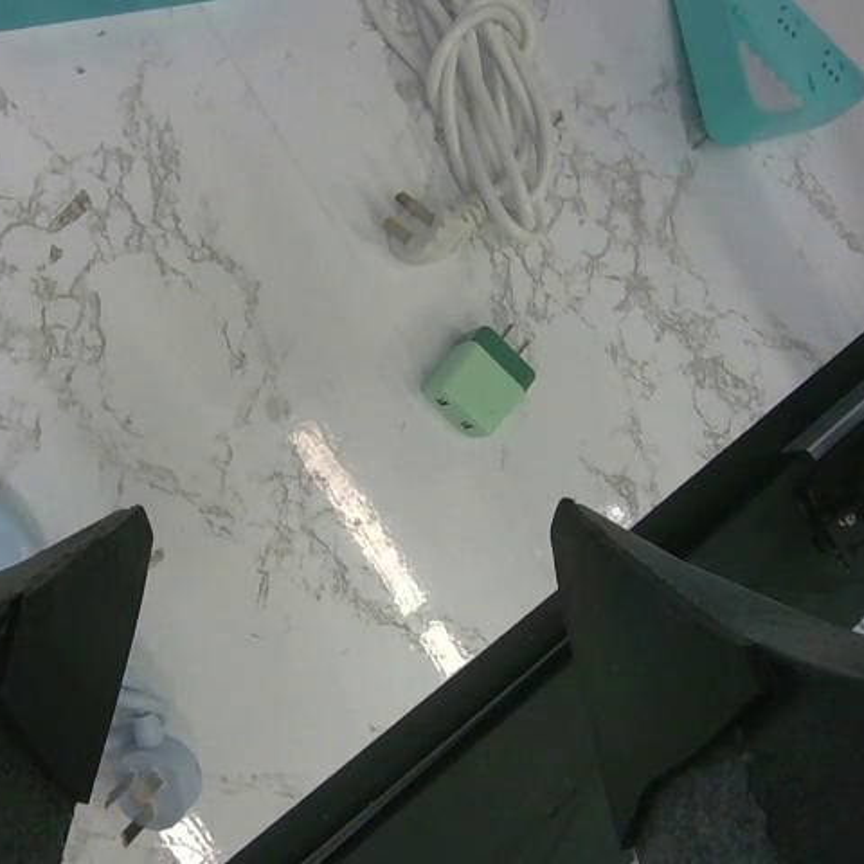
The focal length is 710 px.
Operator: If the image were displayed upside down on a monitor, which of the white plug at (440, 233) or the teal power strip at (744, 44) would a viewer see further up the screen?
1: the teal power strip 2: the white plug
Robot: 2
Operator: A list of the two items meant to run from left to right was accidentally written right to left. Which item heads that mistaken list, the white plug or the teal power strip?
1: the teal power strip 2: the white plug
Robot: 1
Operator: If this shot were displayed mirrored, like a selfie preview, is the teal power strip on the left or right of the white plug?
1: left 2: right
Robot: 1
